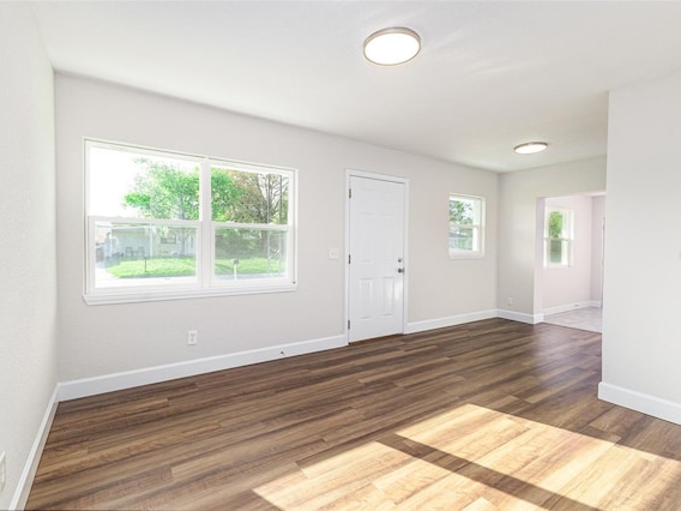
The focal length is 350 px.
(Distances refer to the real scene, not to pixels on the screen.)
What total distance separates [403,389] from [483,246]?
3.82 meters

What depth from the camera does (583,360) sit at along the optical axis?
12.9ft

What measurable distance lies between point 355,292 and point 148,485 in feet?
9.91

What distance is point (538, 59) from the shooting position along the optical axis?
8.14ft

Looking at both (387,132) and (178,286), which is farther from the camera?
(387,132)

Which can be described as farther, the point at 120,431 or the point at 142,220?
the point at 142,220

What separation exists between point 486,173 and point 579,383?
379 centimetres

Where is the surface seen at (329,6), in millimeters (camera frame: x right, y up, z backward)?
(-63, 1387, -1956)

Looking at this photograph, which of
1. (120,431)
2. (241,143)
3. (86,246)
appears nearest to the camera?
(120,431)

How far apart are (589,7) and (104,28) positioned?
9.33 ft

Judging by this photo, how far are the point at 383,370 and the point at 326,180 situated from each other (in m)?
2.23

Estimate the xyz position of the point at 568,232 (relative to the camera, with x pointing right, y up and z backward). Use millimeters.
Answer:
(4629, 475, -7141)

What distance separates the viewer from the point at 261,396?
2904mm

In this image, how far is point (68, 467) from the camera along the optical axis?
6.38 feet

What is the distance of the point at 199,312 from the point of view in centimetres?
336

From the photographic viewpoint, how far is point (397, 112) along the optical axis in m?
3.47

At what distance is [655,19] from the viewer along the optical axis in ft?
6.68

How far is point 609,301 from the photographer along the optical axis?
2.91 m

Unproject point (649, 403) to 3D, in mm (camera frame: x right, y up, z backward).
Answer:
(2351, -1127, -2688)

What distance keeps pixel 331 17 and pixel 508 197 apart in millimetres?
5065

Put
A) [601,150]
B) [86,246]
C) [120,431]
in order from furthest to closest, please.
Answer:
[601,150] → [86,246] → [120,431]

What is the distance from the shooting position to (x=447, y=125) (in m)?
3.82

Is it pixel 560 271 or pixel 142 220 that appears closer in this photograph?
pixel 142 220
